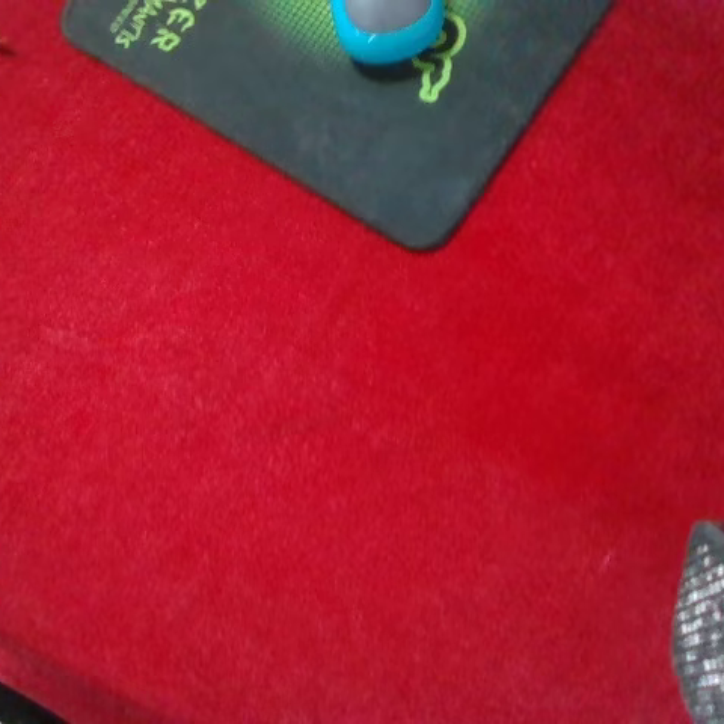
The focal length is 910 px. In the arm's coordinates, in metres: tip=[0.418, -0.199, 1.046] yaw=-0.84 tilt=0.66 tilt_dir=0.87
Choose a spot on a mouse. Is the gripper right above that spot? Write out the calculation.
Mouse: pixel (379, 30)
Spot straight below the gripper: (375, 607)
Gap right in the image ≈ 0.012 m
Gap up in the image ≈ 0.278 m
Image right, in the arm's axes = (cos(yaw), sin(yaw)) = (cos(-0.84), sin(-0.84)) = (0.667, -0.745)
Image up, in the arm's axes = (-sin(yaw), cos(yaw)) = (0.745, 0.667)
Move = gap right * image right + gap up * image up = 0.012 * (0.667, -0.745) + 0.278 * (0.745, 0.667) = (0.215, 0.176) m
Target = tip + move = (0.418, -0.199) + (0.215, 0.176) = (0.633, -0.023) m
Distance to move = sqrt(0.215^2 + 0.176^2) = 0.278 m
Lined up (within 0.02 m)? 0.278 >= 0.02, so no
